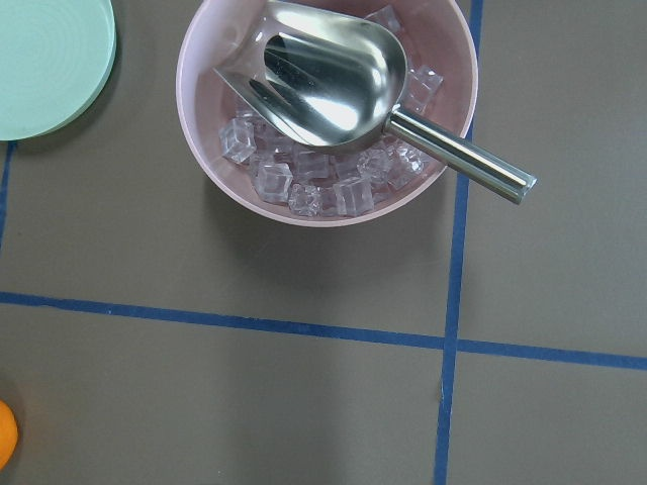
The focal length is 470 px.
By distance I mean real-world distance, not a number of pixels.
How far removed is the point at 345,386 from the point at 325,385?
1.7 cm

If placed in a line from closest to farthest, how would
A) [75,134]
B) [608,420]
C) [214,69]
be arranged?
[214,69]
[608,420]
[75,134]

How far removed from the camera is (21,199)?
41.8 centimetres

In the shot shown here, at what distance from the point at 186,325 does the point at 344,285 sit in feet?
0.454

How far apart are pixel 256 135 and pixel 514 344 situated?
0.263 meters

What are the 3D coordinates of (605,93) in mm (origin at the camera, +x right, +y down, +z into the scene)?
(235, -124, 391)

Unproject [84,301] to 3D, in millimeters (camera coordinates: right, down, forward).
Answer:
(-209, 53, 406)

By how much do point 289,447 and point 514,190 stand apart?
0.876 feet

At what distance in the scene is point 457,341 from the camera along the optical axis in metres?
0.381

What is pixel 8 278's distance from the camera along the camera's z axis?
0.412 meters

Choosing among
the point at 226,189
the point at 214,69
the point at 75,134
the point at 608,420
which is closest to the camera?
the point at 226,189

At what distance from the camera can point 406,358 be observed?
383 mm

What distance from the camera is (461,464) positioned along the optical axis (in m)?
0.373

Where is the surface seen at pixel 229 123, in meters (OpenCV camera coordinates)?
(-0.072, -0.089, 0.355)

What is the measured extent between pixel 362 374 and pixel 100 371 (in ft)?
0.732

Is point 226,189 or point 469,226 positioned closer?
point 226,189

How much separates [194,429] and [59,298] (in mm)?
165

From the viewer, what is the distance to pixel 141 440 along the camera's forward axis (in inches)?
15.43

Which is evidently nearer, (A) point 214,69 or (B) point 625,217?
(A) point 214,69

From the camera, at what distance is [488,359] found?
37.8 centimetres

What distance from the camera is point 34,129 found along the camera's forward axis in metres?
0.415

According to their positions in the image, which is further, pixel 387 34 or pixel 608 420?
pixel 608 420

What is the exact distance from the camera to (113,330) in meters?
0.402
